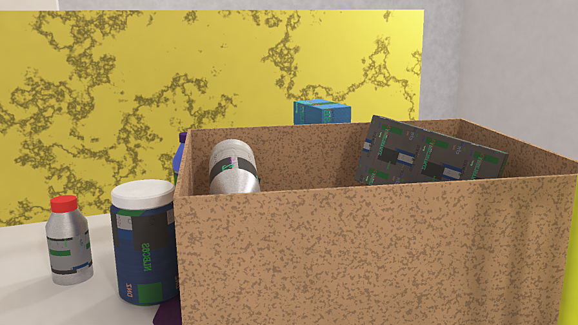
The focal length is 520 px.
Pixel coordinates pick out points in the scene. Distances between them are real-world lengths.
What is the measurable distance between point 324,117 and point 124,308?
46.2cm

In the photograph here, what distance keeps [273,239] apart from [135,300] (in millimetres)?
225

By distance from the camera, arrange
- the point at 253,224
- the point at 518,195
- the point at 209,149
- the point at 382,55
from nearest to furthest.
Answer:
the point at 253,224, the point at 518,195, the point at 209,149, the point at 382,55

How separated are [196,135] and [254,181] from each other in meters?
0.174

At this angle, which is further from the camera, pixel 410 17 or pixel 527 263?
pixel 410 17

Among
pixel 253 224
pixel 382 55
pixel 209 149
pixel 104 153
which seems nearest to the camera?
pixel 253 224

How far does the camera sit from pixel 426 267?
48.0cm

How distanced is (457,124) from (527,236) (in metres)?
0.308

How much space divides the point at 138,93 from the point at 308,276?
0.803 m

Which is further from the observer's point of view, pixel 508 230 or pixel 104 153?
pixel 104 153

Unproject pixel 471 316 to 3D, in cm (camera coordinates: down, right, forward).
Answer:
(14.8, 17.6, 50.1)

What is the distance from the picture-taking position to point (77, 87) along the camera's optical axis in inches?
43.09

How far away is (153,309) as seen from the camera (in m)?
0.584

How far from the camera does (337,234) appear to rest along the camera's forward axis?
1.503ft

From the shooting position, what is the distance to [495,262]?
489mm

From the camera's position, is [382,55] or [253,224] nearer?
[253,224]

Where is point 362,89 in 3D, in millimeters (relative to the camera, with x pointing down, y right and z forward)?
(-188, 190, 1336)

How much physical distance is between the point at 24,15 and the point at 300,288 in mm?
876

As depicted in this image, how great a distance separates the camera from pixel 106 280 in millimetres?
654

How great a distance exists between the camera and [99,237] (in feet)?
2.581

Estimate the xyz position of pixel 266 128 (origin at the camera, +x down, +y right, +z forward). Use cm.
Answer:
(-4.8, -3.2, 72.6)

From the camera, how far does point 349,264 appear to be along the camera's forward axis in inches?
18.40

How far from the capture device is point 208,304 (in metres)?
0.457
